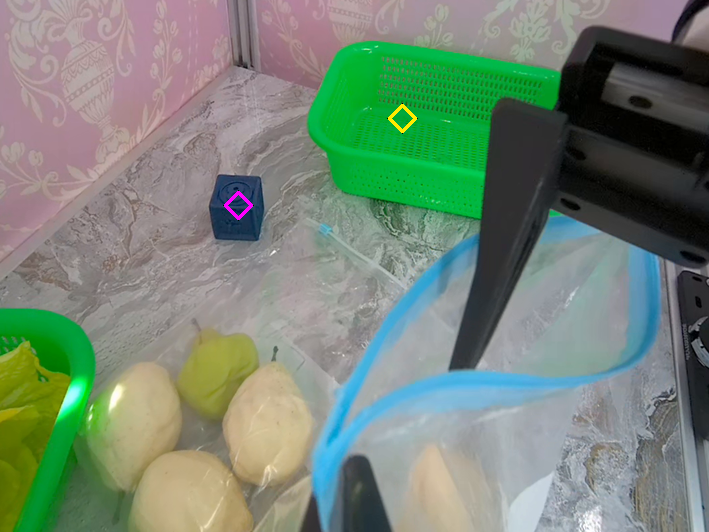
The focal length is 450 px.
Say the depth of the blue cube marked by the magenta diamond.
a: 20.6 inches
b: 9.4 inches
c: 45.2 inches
a
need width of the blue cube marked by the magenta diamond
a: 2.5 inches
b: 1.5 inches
a
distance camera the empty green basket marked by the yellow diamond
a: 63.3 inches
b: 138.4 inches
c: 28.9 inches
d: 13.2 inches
c
